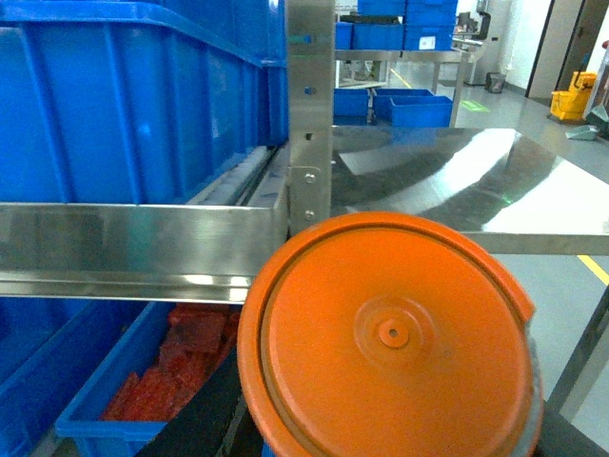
Report the depth value at the round orange cap at pixel (389, 337).
65mm
How far is it from the round orange cap at pixel (389, 337) over to point (142, 153)?
321mm
Relative to the camera, is point (91, 38) nearer than point (361, 420)? (Y/N)
N
What is the distance between the camera and point (51, 120)?
313mm
Please report the distance between the lens and point (142, 153).
329mm
Which is further into the scene, point (213, 426) or point (29, 77)?
point (29, 77)
How far is point (117, 22) from where the picture was taken?
284mm
